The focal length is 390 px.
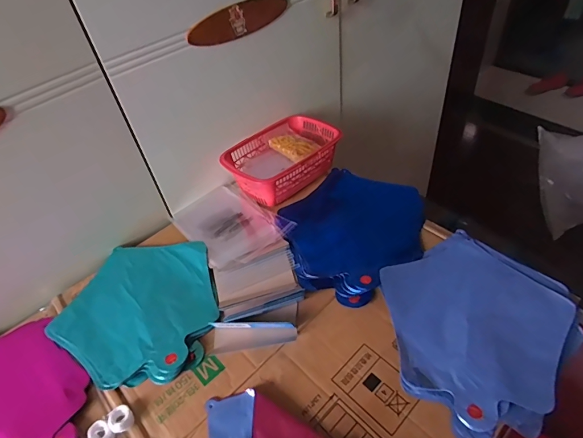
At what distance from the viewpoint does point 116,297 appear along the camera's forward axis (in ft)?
1.978

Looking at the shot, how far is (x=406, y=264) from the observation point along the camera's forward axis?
0.575 m

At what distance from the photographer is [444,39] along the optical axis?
123.9cm

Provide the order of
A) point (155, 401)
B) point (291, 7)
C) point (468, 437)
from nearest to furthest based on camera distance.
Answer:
point (468, 437) < point (155, 401) < point (291, 7)

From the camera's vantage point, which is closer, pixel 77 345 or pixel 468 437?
pixel 468 437

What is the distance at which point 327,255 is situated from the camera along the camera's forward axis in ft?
2.104

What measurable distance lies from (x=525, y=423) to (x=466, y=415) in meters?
0.069

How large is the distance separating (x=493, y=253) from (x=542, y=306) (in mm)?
99

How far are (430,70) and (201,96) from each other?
0.905 metres

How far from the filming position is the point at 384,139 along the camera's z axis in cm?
152.5

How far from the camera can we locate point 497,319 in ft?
1.692

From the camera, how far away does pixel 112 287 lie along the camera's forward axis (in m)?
0.617

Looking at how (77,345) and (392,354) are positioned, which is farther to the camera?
(77,345)

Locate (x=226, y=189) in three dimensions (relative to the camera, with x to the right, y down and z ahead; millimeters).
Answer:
(-129, -59, 780)

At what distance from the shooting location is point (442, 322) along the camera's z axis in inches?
20.35

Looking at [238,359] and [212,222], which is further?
[212,222]

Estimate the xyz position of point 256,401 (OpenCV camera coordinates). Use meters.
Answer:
(-0.041, 0.214, 0.453)

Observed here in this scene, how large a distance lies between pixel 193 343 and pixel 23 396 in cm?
22.3

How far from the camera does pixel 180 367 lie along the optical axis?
49.9cm

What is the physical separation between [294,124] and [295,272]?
355 millimetres

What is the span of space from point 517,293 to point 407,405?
0.767ft

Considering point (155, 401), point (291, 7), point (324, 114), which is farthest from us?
point (324, 114)

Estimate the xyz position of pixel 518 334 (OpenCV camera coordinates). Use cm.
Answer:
(29.5, 15.0, 50.0)
